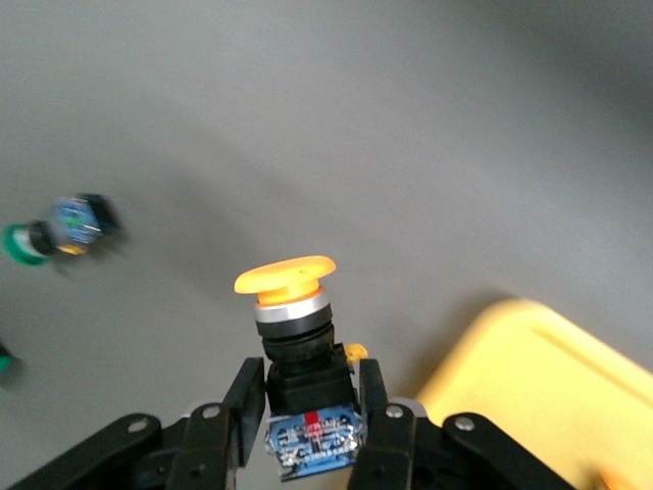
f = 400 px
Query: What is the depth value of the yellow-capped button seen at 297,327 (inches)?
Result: 5.6 in
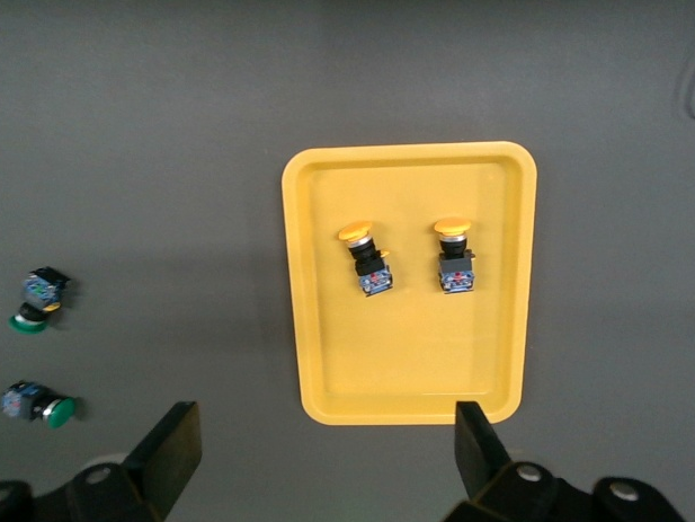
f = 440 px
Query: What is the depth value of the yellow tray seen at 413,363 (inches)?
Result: 21.5 in
